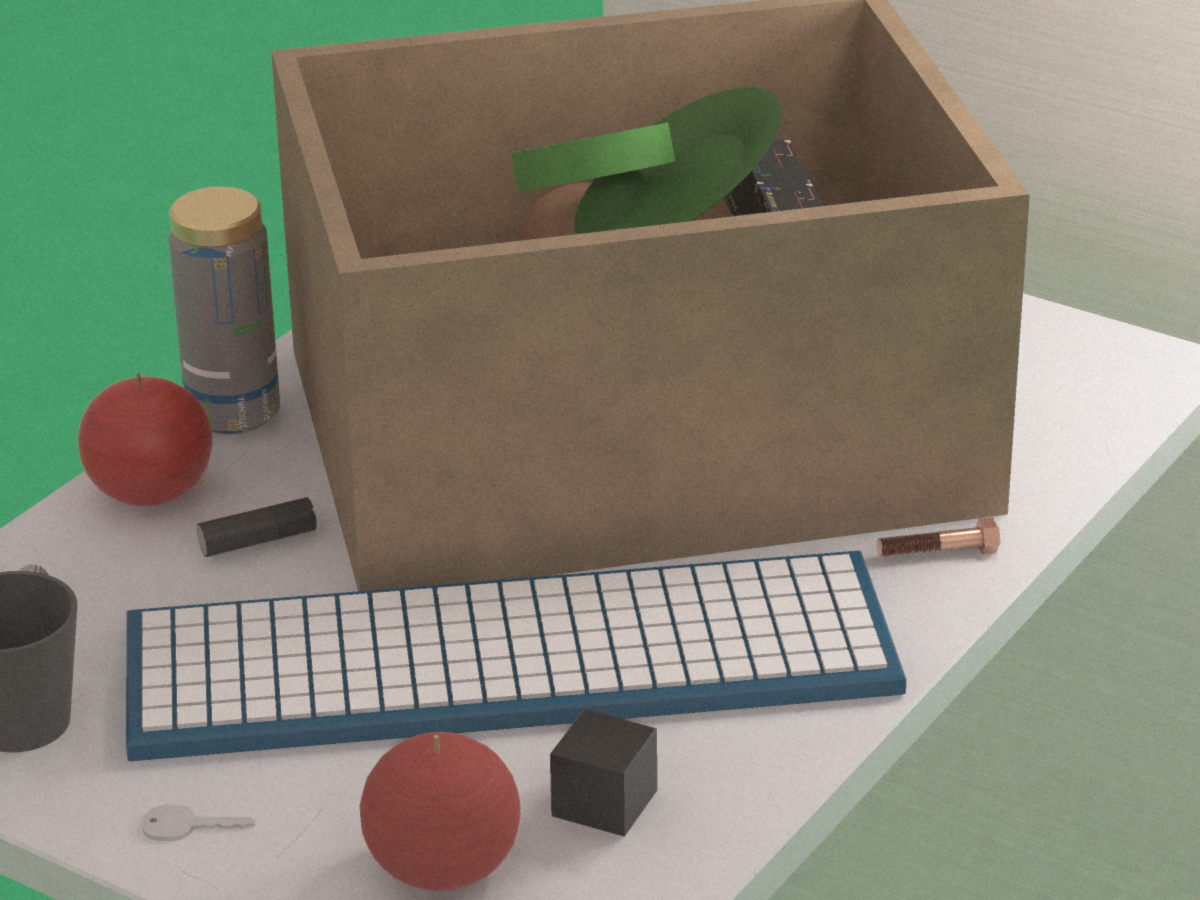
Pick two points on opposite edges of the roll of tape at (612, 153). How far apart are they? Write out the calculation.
True size ~ 9.7 cm
Opposite edges: (514, 172), (671, 142)
Size in pixels = sqrt((671 - 514)**2 + (172 - 142)**2) = 160 px
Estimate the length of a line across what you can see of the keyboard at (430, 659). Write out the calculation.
True size ~ 43.3 cm
Opposite edges: (126, 685), (886, 622)
Size in pixels = sqrt((886 - 126)**2 + (685 - 622)**2) = 763 px
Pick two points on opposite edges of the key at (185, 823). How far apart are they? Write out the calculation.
True size ~ 5.9 cm
Opposite edges: (143, 823), (254, 823)
Size in pixels = 254 - 143 = 111 px
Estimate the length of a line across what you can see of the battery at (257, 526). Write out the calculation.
True size ~ 7.3 cm
Opposite edges: (198, 541), (314, 512)
Size in pixels = sqrt((314 - 198)**2 + (541 - 512)**2) = 120 px
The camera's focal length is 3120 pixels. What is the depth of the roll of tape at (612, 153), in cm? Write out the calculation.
Distance from the camera = focal length * true size / size in pixels = 3120 * 9.7 / 160 = 189.1 cm
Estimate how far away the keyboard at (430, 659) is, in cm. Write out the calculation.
Distance from the camera = focal length * true size / size in pixels = 3120 * 43.3 / 763 = 177.1 cm
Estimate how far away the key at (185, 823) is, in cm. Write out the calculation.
Distance from the camera = focal length * true size / size in pixels = 3120 * 5.9 / 111 = 165.8 cm
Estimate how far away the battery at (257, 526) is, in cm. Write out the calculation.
Distance from the camera = focal length * true size / size in pixels = 3120 * 7.3 / 120 = 189.8 cm
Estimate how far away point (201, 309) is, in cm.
194.6
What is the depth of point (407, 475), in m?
1.80
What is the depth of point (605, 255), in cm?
175.3
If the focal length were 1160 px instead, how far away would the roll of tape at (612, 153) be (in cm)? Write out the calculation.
Distance from the camera = focal length * true size / size in pixels = 1160 * 9.7 / 160 = 70.3 cm
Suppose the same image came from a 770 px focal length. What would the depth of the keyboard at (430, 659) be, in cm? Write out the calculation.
Distance from the camera = focal length * true size / size in pixels = 770 * 43.3 / 763 = 43.7 cm
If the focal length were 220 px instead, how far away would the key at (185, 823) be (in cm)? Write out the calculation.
Distance from the camera = focal length * true size / size in pixels = 220 * 5.9 / 111 = 11.7 cm
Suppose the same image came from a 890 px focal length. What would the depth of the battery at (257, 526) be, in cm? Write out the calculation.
Distance from the camera = focal length * true size / size in pixels = 890 * 7.3 / 120 = 54.1 cm
